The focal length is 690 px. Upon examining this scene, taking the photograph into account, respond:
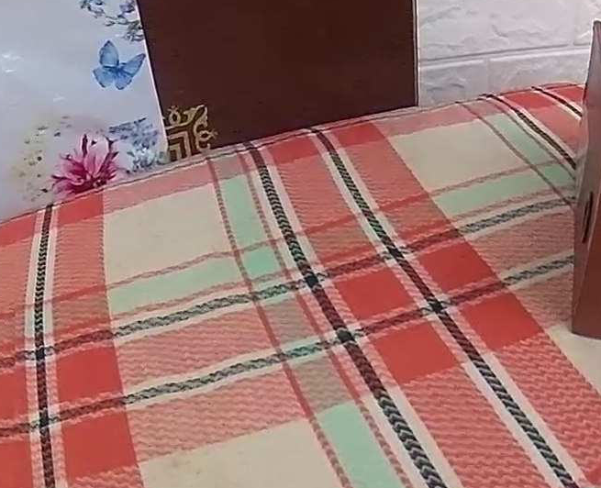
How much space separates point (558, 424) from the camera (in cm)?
26.8

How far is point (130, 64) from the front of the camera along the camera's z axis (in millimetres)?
460

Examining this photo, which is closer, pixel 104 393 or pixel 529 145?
pixel 104 393

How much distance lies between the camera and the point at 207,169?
0.470 m

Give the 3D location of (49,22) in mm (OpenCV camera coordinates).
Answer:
(-169, -154, 424)

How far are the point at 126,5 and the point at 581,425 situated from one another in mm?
380

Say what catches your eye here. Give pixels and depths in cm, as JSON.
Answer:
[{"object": "plaid cloth", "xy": [247, 365], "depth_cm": 31.6}]

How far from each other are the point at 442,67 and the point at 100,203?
30.3 centimetres

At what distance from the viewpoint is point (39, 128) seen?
0.458 meters

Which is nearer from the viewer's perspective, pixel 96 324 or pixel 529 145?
pixel 96 324

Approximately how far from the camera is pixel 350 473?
0.260 meters

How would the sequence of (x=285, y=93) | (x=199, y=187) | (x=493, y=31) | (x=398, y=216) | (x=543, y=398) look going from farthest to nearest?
(x=493, y=31), (x=285, y=93), (x=199, y=187), (x=398, y=216), (x=543, y=398)

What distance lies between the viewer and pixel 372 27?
50.2cm

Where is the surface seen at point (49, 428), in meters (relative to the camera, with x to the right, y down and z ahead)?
(-0.118, 0.081, 0.293)

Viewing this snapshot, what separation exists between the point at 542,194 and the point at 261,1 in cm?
23.5

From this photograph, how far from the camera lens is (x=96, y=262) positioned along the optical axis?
1.296ft

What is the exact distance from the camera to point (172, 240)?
40.4 cm

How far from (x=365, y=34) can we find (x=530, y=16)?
169mm
